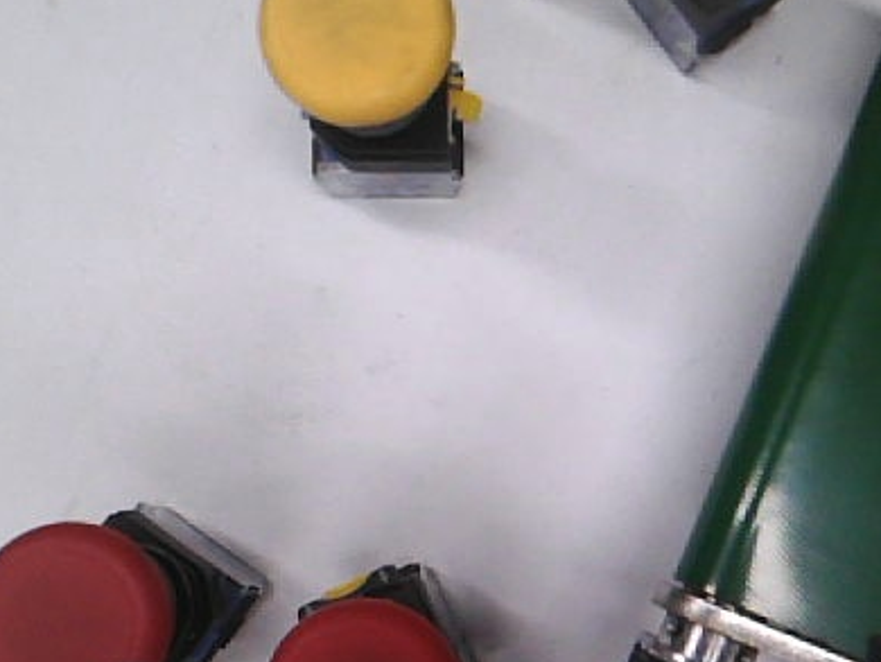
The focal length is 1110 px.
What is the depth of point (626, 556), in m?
0.284
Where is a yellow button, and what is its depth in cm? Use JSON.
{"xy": [355, 53], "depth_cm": 21.3}
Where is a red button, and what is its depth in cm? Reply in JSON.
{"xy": [71, 606], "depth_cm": 21.1}
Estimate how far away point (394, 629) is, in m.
0.210
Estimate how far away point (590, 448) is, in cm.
28.5
